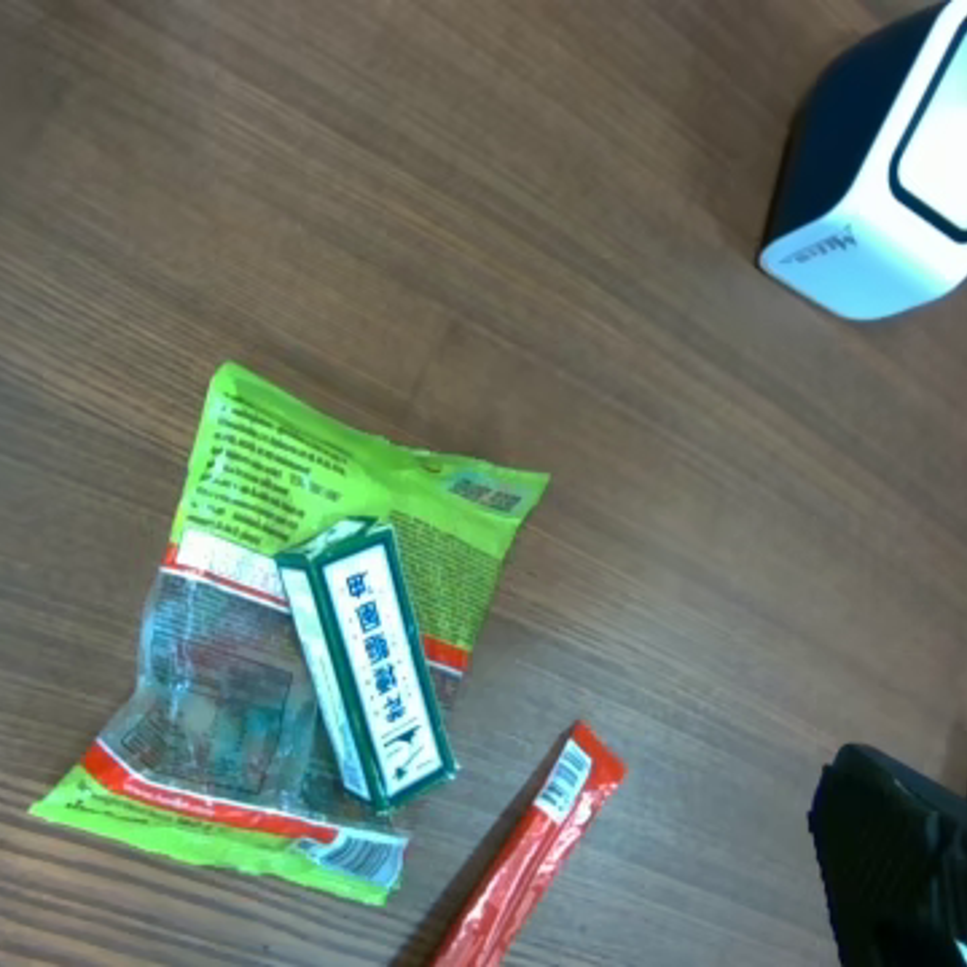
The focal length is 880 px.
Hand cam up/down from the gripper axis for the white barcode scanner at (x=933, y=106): up
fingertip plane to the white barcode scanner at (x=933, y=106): 336 millimeters
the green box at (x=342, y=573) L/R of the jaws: left
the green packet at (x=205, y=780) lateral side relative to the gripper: left
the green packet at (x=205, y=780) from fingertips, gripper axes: 59 millimeters left, 137 millimeters down, 140 millimeters forward
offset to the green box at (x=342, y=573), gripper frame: 15 millimeters left, 78 millimeters down, 172 millimeters forward
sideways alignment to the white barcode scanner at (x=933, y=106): 235 millimeters right
